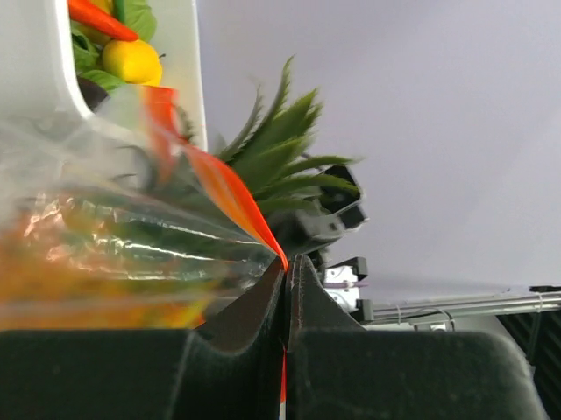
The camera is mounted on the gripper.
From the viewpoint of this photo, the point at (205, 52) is 71.4cm away.
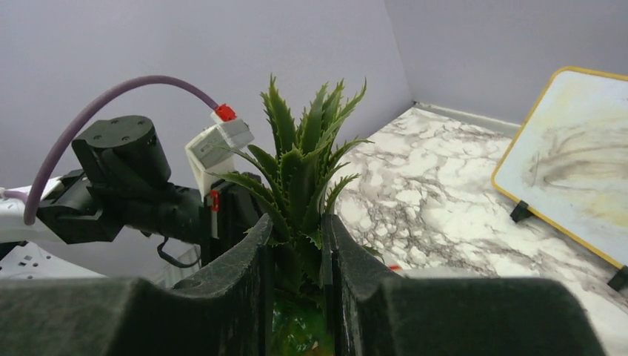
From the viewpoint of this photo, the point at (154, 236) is 77.2cm away.
